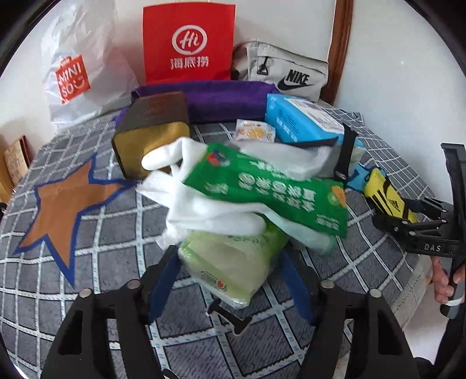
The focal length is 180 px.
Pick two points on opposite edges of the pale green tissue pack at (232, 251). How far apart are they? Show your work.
Physical size: about 4.8 cm
Edge pixels: (205, 231), (267, 277)
Size in the image = sqrt((267 - 205)^2 + (277 - 231)^2) = 77 px
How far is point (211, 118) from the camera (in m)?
0.267
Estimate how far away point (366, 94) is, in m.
0.452
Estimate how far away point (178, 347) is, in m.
0.083
